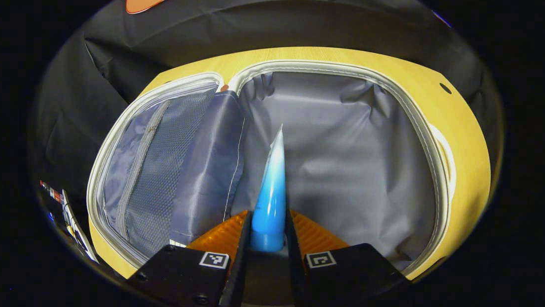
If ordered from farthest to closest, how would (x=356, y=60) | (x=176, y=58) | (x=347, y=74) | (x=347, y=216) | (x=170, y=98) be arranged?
(x=176, y=58)
(x=356, y=60)
(x=170, y=98)
(x=347, y=74)
(x=347, y=216)

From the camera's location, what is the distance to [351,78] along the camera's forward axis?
0.535 feet

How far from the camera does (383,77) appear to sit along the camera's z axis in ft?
0.447

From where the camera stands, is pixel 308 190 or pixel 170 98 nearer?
pixel 308 190

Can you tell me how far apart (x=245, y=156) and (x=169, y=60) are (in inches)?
19.77

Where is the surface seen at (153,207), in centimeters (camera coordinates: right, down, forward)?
(-11.4, 6.1, 11.1)

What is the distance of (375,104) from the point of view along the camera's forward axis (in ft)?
0.546

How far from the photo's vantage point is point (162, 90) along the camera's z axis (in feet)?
0.605

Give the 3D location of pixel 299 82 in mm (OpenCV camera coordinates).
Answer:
(37, -107, 188)

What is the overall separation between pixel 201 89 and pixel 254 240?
211mm

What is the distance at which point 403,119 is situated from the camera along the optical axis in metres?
0.129

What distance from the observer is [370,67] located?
0.264m

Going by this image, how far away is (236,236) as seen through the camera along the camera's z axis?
9.2cm

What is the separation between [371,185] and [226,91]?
0.190 meters

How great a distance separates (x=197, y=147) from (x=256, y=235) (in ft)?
0.305

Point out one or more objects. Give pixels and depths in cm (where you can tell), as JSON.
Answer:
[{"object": "mesh zip pocket", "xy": [158, 164]}, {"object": "blue tube", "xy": [272, 189], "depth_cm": 13.0}, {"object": "suitcase", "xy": [351, 164], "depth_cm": 15.8}]

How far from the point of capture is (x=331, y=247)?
2.97 inches

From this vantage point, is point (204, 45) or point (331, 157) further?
point (204, 45)
